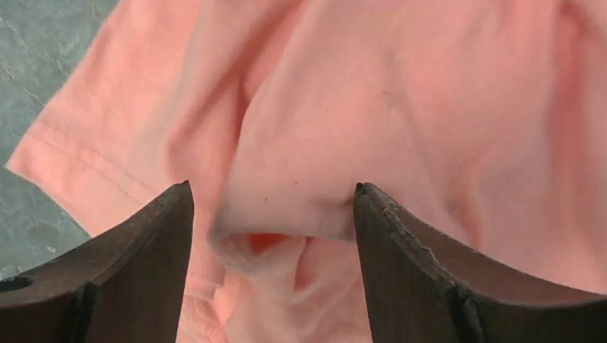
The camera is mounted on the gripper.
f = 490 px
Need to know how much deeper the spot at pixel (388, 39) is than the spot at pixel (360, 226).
0.033 m
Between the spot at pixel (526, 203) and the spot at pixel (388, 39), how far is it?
0.075 m
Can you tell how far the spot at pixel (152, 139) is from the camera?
0.183 m
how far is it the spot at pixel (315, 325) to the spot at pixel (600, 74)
0.138 m
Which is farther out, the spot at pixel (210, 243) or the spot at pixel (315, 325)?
the spot at pixel (315, 325)
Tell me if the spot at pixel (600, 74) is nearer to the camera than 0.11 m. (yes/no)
no
